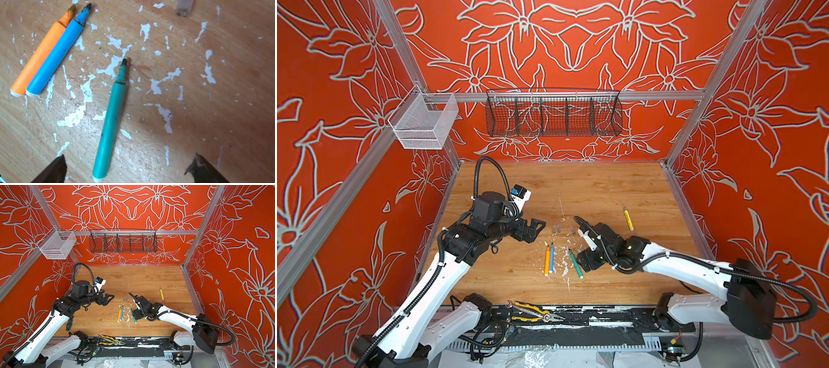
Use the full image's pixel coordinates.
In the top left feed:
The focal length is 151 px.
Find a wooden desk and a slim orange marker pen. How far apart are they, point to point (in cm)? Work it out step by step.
Wooden desk: at (268, 110), depth ≈ 14.3 cm
Slim orange marker pen: at (40, 57), depth ≈ 17.6 cm
Difference across the image ≈ 24.2 cm
Depth difference = 17.6 - 14.3 = 3.3 cm
Total distance = sqrt(difference across the image^2 + depth difference^2) = sqrt(24.2^2 + 3.3^2) = 24.4 cm
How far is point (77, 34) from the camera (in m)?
0.176
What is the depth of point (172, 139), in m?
0.157
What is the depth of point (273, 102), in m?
0.143
